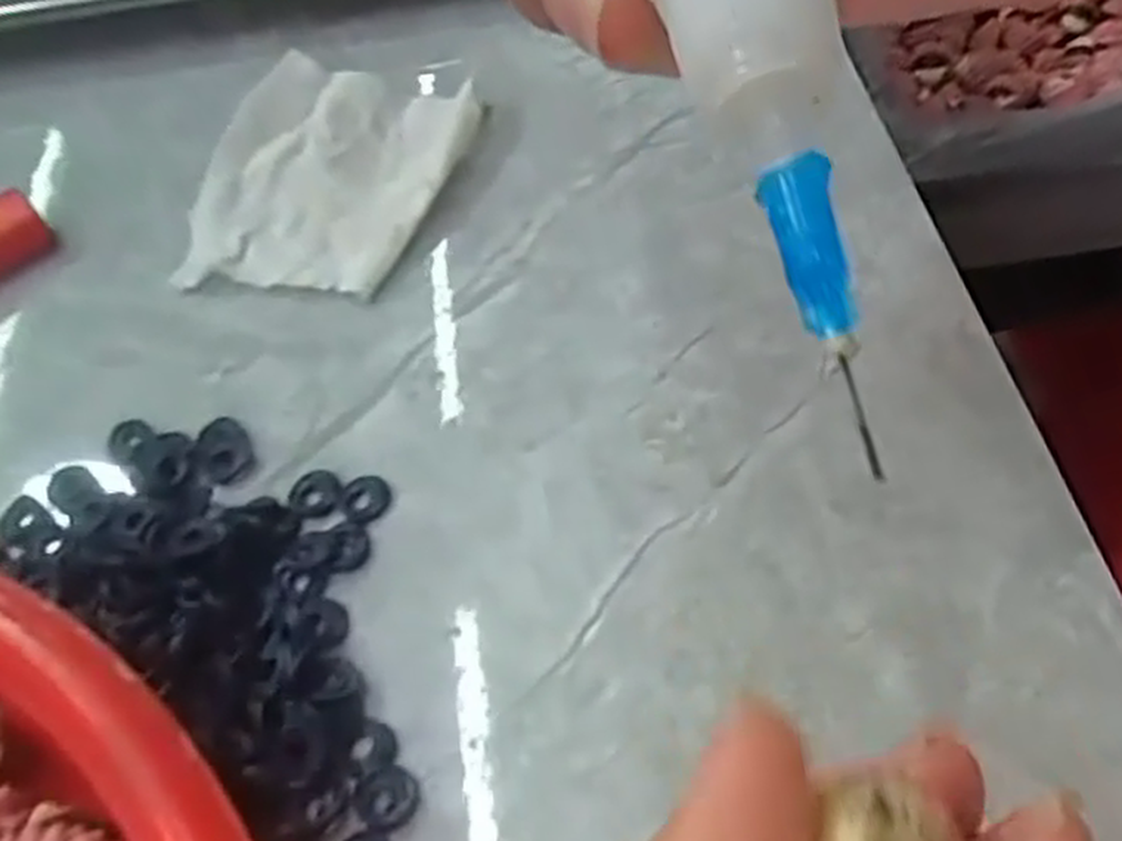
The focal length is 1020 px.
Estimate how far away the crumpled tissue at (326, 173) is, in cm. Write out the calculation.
Edges: (171, 282), (471, 80)
True size ≈ 8.0 cm
Apparent size = √((471 - 171)² + (282 - 80)²) = 362 px
Distance = focal length · true size / apparent size = 1020 · 8.0 / 362 = 22.5 cm
